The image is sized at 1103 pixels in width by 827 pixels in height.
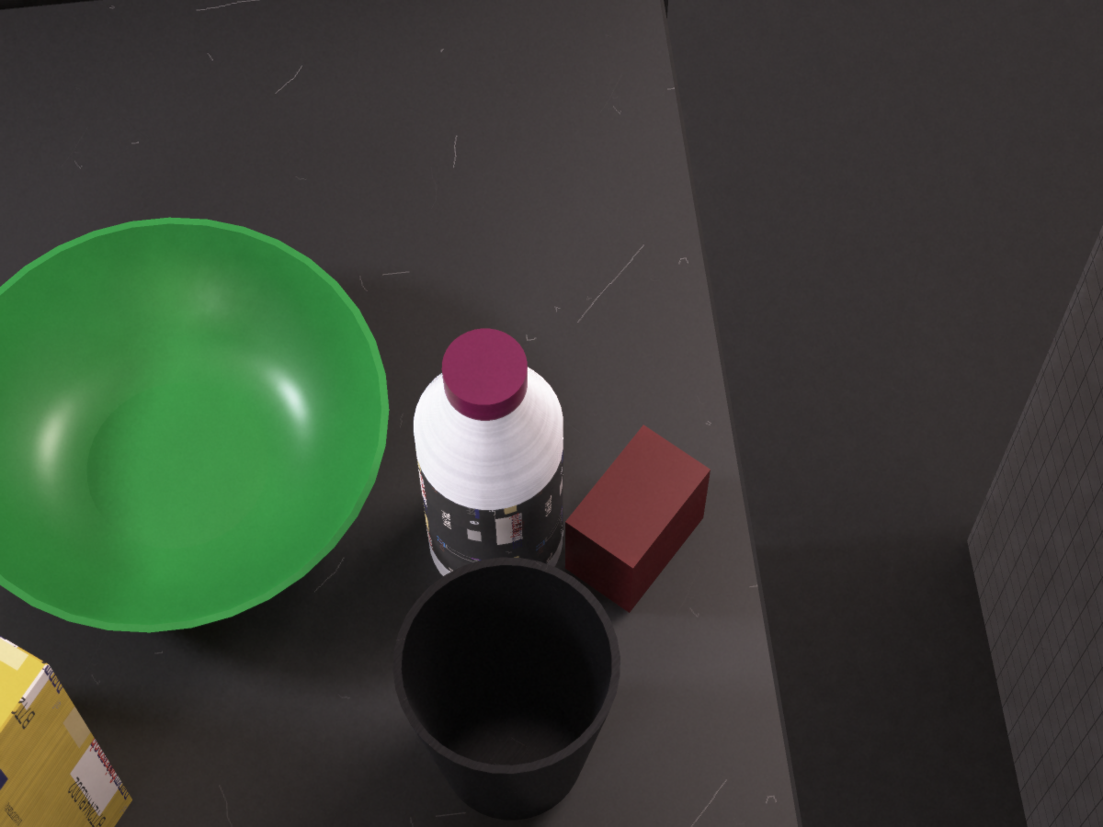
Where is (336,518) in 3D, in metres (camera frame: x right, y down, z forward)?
(-0.086, 0.042, 0.910)

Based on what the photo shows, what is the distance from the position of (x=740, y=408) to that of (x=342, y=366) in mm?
1000

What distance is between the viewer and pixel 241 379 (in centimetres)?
96.7

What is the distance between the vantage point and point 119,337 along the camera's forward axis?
967 mm

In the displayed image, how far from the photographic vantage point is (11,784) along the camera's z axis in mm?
768

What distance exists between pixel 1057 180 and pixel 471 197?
43.72 inches

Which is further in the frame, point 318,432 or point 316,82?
point 316,82

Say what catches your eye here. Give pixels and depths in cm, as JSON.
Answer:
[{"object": "cup", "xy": [507, 682], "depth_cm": 90.6}, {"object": "block", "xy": [636, 518], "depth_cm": 89.1}]

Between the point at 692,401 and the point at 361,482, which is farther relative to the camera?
the point at 692,401

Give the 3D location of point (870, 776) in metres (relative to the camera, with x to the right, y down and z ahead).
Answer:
(0.249, 0.283, 1.776)

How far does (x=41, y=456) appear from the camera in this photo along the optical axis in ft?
3.108

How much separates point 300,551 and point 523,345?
14.0cm

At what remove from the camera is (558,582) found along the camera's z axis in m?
0.824

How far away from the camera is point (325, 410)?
94.8 cm

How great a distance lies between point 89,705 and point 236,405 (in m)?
0.140

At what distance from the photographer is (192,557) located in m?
0.933

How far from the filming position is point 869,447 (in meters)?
1.896

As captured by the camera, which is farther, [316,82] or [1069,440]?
[1069,440]
